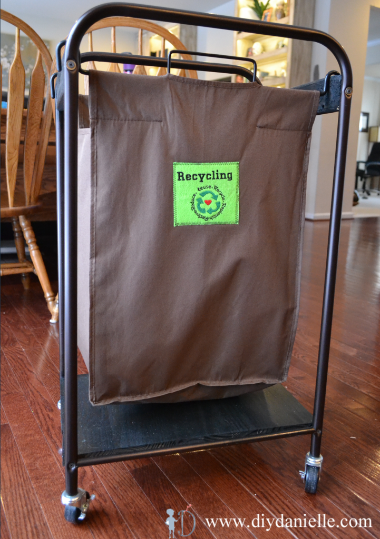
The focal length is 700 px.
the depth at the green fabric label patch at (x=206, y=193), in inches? Close to 46.3 in.
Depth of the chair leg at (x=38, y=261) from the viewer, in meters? 2.279 m.
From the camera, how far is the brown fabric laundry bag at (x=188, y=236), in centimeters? The camera is 118.6 cm from the brown fabric laundry bag at (x=188, y=236).
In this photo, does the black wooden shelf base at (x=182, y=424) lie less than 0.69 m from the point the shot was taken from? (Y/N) N
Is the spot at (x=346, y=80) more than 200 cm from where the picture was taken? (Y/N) N
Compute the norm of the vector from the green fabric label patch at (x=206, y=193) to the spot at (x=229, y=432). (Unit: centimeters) ~43.3 cm
